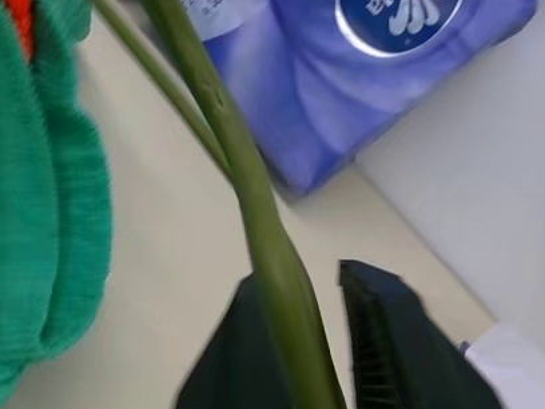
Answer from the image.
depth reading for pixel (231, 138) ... 8 centimeters.
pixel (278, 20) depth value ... 47 centimeters.
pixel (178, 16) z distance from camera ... 8 centimeters.
